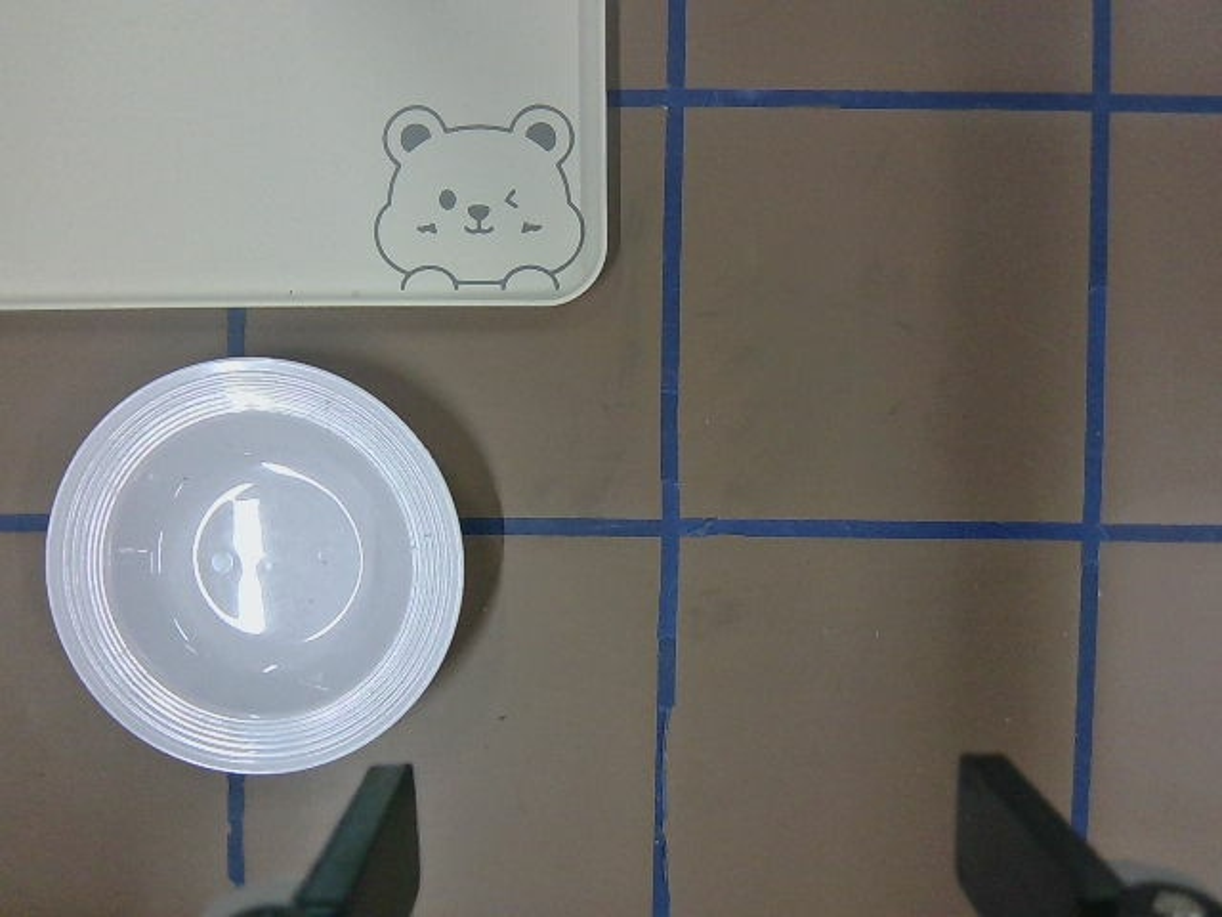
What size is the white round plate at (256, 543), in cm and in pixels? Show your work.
Physical span ~ 22.2 cm
Edge pixels: (46, 566), (461, 566)
Span in pixels = 461 - 46 = 415 px
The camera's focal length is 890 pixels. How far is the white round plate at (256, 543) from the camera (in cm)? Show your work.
Depth = focal length * physical span / span in pixels = 890 * 22.2 / 415 = 47.6 cm
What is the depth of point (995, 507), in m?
0.504
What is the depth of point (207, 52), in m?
0.493
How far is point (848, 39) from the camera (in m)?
0.495
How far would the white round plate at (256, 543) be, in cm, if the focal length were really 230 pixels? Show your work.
Depth = focal length * physical span / span in pixels = 230 * 22.2 / 415 = 12.3 cm
